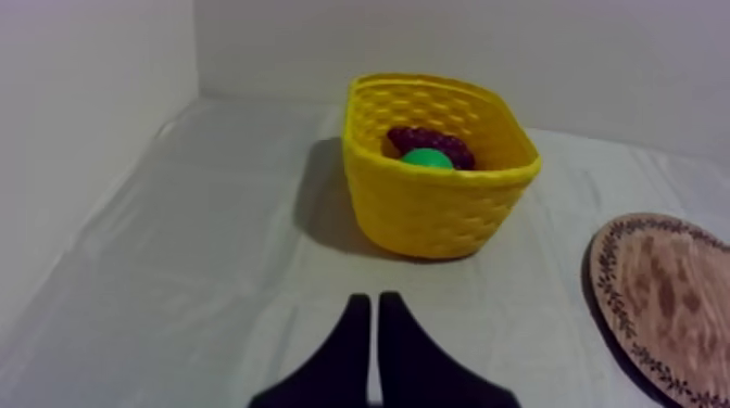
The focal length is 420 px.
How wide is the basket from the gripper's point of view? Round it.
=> Just about 0.16m.
